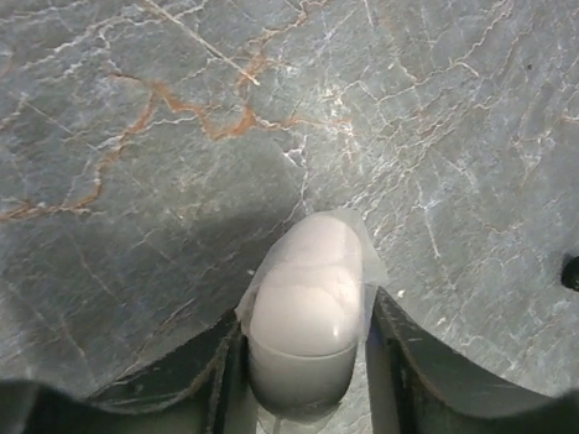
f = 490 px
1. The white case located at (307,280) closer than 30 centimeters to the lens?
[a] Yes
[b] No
a
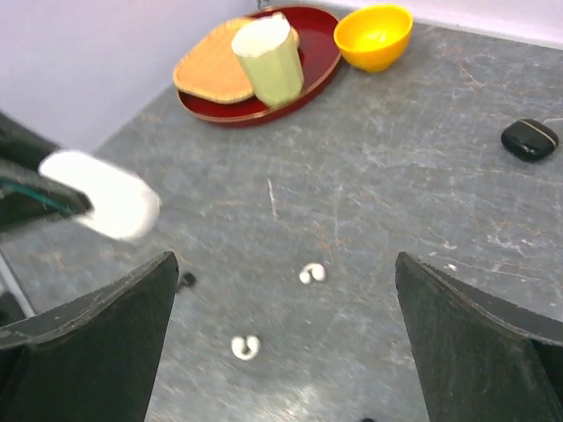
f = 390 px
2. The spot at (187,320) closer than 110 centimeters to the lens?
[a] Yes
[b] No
a
